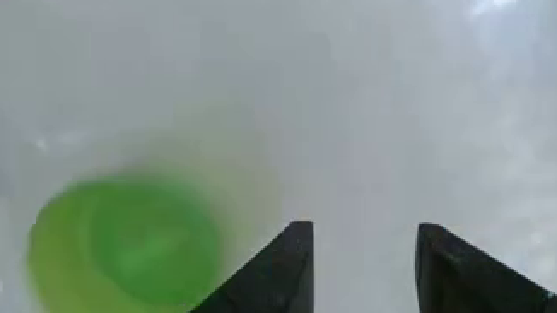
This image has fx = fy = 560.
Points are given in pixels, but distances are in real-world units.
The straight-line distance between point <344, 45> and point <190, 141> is 0.113m.
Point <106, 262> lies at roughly 0.384m from the camera.
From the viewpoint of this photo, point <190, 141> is 0.353m away.
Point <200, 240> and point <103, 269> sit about 0.074m from each other.
